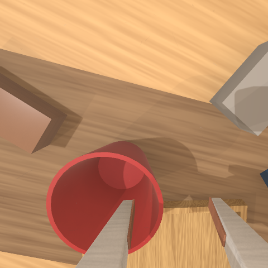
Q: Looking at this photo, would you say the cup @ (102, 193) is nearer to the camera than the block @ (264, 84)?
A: no
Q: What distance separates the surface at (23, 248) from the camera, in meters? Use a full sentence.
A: From where the picture was taken, the surface at (23, 248) is about 0.24m away.
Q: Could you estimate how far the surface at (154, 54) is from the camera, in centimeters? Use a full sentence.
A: The estimated depth of the surface at (154, 54) from the camera is 19cm.
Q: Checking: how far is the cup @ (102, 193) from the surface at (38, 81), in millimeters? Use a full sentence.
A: The distance separating the cup @ (102, 193) and the surface at (38, 81) is roughly 121mm.
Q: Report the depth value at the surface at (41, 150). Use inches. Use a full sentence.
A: Looking through the camera, the surface at (41, 150) is about 9in away.
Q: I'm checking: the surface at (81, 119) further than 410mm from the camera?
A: no
